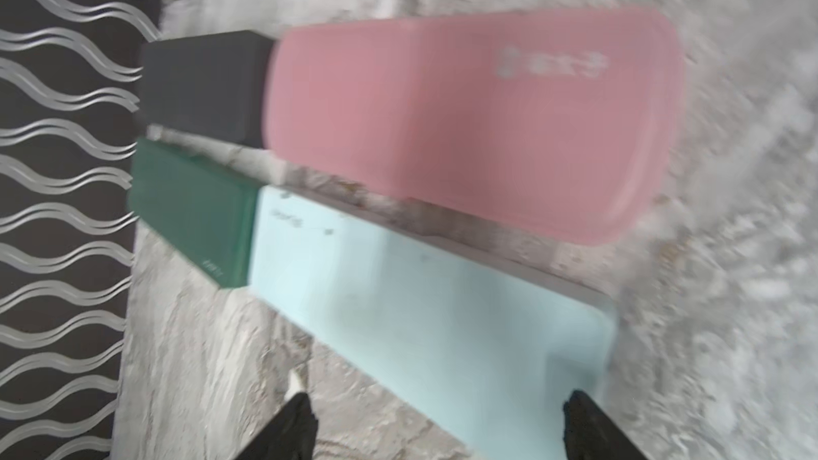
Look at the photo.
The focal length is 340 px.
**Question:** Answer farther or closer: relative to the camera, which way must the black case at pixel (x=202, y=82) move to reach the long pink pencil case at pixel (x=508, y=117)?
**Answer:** closer

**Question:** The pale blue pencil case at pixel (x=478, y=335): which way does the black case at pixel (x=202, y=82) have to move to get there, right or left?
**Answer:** right

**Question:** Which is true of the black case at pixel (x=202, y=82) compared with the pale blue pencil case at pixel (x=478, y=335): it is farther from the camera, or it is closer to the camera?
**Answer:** farther

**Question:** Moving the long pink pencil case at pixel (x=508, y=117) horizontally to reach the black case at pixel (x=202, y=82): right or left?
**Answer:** left

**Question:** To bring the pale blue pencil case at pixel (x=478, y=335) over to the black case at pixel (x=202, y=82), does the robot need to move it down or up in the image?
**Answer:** up

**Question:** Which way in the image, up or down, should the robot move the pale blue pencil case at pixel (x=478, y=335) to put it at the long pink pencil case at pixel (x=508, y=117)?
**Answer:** up

